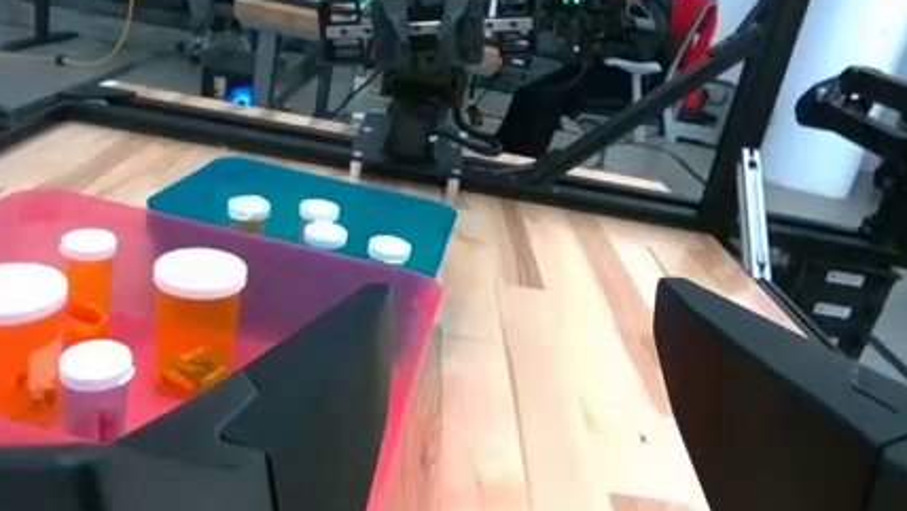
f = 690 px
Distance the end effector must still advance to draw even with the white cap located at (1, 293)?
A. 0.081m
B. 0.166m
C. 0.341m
B.
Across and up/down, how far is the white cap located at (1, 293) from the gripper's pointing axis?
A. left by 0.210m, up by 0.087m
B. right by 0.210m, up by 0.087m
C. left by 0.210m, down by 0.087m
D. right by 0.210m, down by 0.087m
C.
